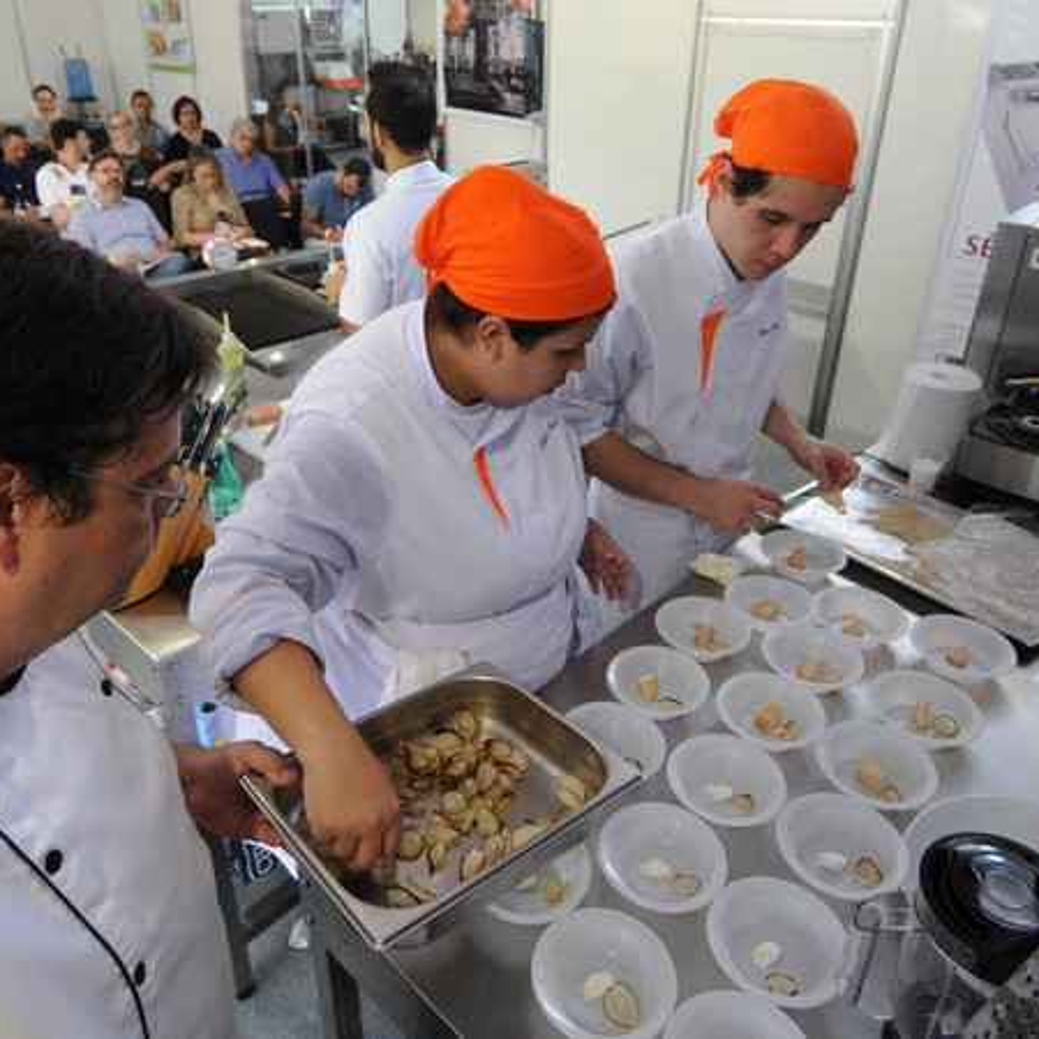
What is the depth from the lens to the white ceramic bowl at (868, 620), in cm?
157.0
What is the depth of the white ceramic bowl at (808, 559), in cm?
174.1
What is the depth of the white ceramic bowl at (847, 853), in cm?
113.7
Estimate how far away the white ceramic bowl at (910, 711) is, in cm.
139.3
